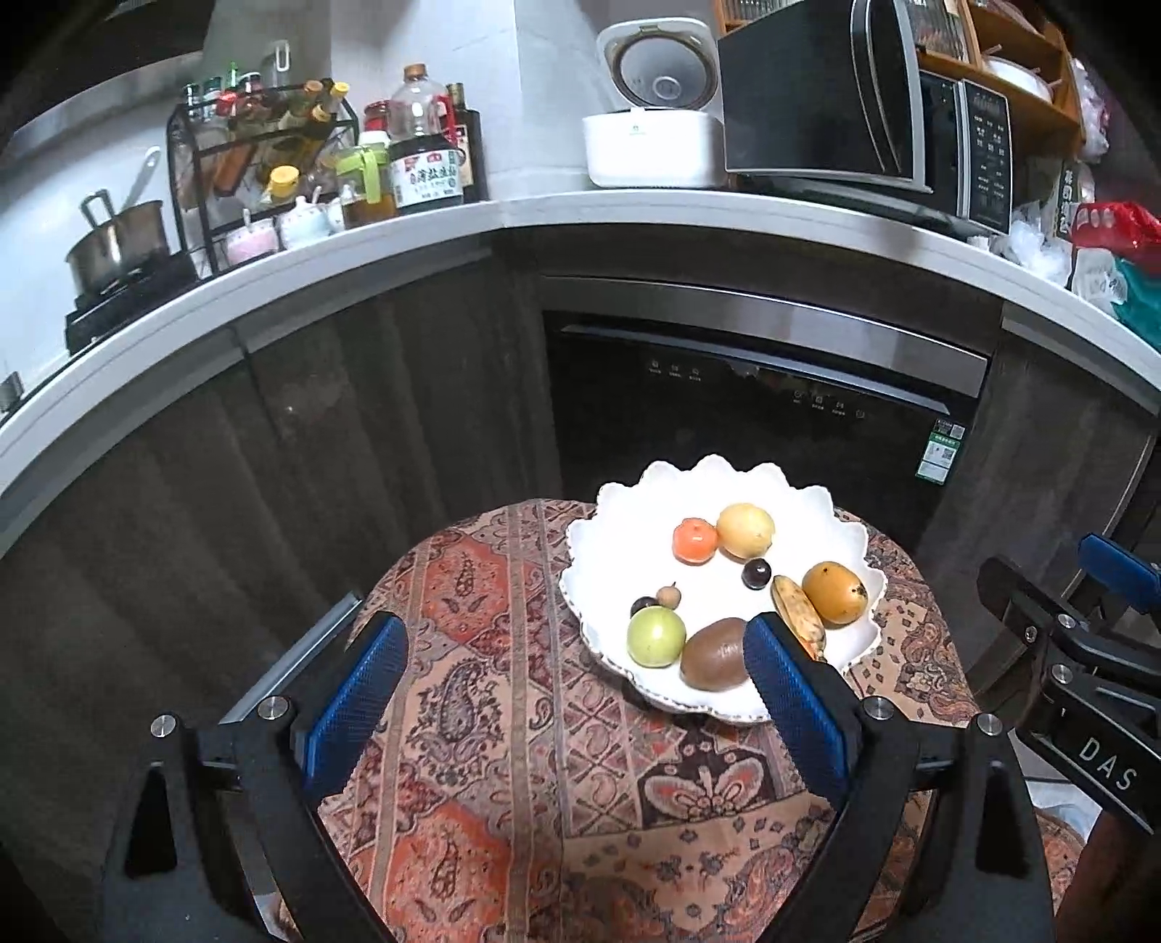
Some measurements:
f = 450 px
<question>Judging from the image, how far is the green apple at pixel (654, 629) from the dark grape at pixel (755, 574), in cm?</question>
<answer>Roughly 13.0 centimeters.</answer>
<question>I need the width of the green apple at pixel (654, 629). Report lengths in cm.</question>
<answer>Maybe 4.7 centimeters.</answer>
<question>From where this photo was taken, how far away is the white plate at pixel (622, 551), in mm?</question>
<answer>Around 430 millimeters.</answer>
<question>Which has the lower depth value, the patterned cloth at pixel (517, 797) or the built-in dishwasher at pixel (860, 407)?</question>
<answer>That's the patterned cloth.</answer>
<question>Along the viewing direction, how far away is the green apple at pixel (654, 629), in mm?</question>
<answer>Estimated at 332 millimeters.</answer>
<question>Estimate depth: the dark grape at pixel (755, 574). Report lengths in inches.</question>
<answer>Depth: 15.6 inches.</answer>
